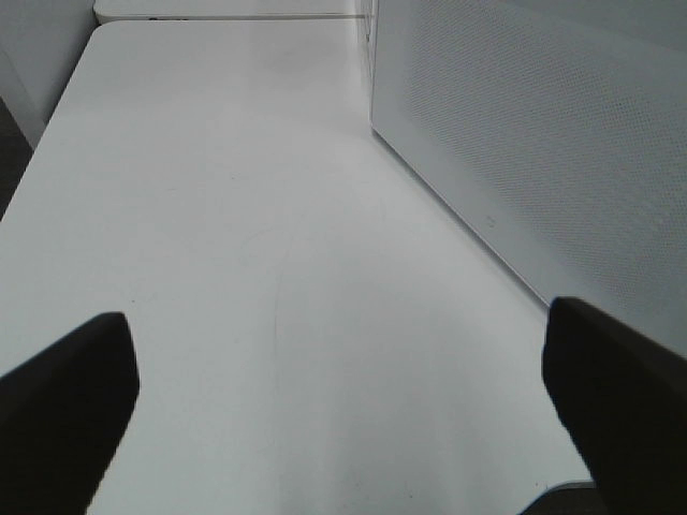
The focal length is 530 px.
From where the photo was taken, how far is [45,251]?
0.447 meters

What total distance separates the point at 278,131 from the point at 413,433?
13.13 inches

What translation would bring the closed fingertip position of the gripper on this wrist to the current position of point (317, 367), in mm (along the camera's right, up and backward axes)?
(-17, -64, -258)

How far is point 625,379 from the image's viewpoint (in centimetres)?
9.4

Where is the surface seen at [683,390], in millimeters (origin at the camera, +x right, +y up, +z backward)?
(52, -24, -82)

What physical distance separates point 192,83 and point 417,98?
11.24 inches

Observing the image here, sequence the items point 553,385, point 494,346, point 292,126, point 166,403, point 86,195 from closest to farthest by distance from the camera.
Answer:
point 553,385, point 166,403, point 494,346, point 86,195, point 292,126

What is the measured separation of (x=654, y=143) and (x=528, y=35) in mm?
100

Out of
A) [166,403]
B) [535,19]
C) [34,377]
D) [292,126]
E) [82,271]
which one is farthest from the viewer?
[292,126]

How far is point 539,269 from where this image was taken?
405mm

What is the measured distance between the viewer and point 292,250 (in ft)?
1.474

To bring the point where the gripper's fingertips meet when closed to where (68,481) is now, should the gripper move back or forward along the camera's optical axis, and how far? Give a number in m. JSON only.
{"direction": "back", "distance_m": 0.028}

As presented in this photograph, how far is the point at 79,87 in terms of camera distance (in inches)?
23.77

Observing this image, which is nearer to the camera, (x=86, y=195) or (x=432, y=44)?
(x=432, y=44)

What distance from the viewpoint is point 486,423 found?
354mm

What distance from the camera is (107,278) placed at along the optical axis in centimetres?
42.9

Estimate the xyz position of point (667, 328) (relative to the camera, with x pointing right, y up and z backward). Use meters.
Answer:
(0.193, -0.056, -0.317)

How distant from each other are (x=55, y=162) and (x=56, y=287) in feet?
0.519

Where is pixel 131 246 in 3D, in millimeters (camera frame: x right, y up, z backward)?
(-178, -10, -452)

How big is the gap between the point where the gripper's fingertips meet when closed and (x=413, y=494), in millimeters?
245

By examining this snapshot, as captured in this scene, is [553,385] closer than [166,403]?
Yes

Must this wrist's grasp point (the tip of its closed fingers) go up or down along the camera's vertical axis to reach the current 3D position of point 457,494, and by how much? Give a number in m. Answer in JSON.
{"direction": "down", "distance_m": 0.127}

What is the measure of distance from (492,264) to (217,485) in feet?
0.865

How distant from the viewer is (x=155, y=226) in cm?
46.6

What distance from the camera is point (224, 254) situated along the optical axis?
1.462ft

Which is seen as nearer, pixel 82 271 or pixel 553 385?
pixel 553 385

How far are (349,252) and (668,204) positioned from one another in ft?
0.771
